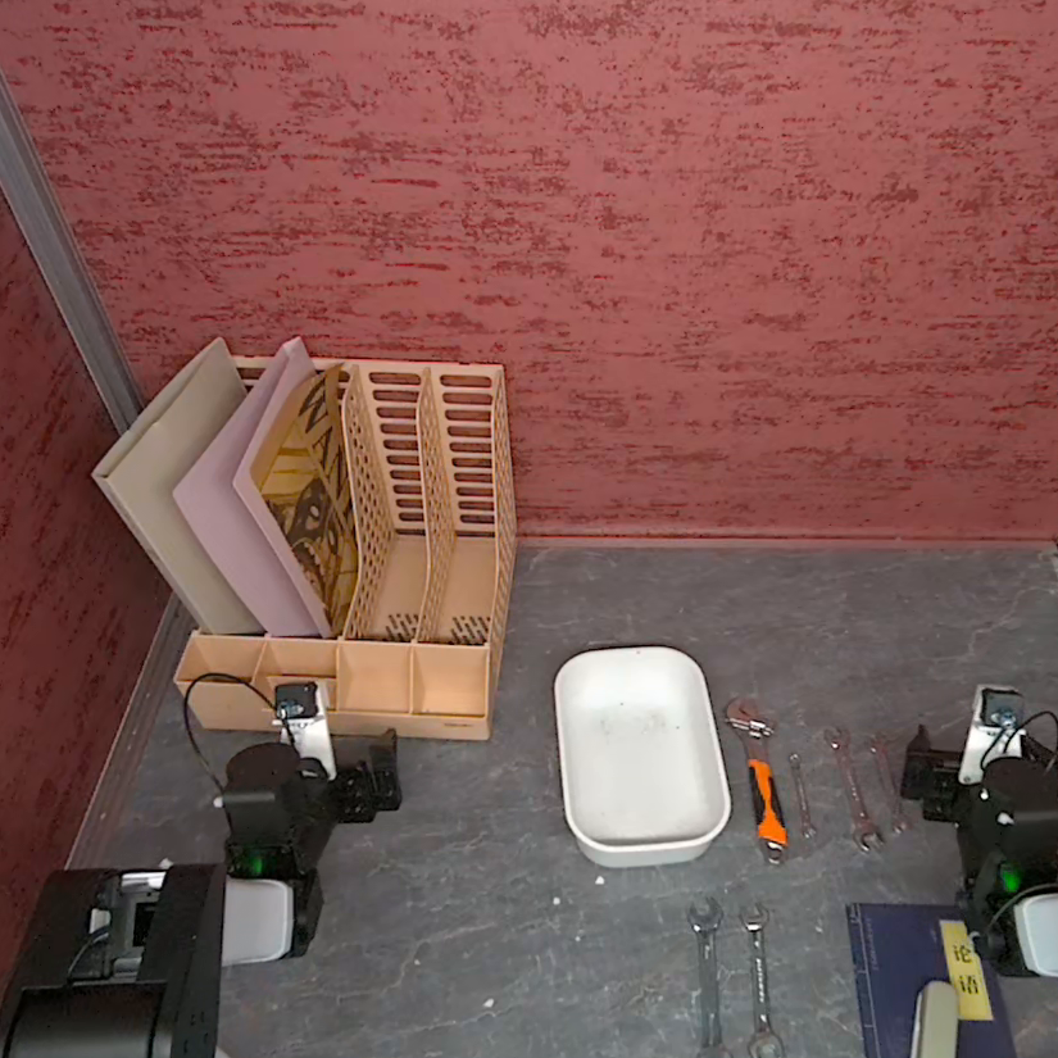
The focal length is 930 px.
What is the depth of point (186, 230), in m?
0.938
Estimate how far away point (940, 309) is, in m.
1.007
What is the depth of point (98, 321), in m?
0.992
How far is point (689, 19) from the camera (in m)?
0.784
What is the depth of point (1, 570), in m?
0.873
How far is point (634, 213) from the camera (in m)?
0.920
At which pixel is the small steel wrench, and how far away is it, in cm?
(835, 744), 103.8 cm
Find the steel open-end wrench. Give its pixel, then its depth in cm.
(704, 917), 91.3 cm
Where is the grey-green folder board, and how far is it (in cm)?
(141, 478), 89.0 cm
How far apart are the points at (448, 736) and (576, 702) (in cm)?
14.7
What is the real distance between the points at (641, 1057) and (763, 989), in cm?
13.1
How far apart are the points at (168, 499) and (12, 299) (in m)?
0.253
